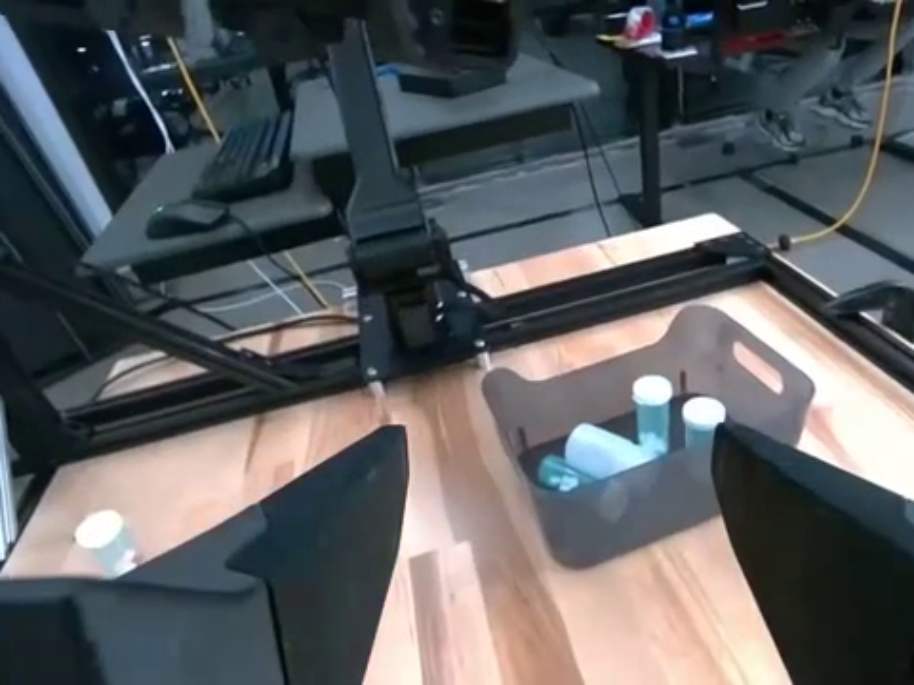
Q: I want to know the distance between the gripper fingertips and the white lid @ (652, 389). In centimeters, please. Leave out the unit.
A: 33.4
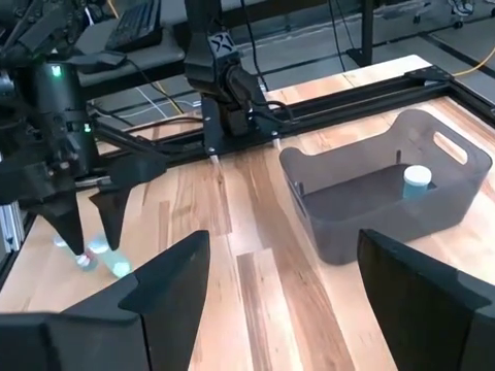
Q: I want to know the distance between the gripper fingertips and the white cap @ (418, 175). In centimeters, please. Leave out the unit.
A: 29.2
